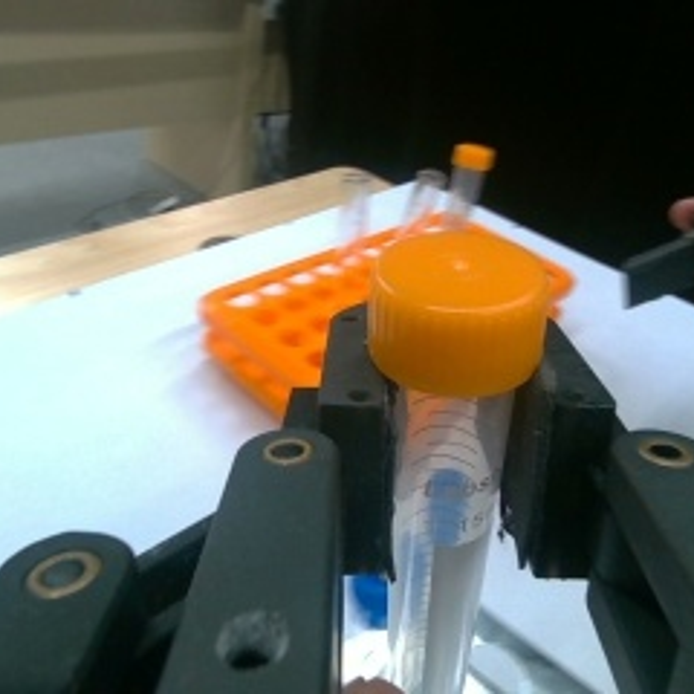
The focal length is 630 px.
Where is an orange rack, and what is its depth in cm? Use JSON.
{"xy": [267, 310], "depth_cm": 35.4}
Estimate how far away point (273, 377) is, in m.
0.345
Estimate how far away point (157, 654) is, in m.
0.062
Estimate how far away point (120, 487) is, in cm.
30.1
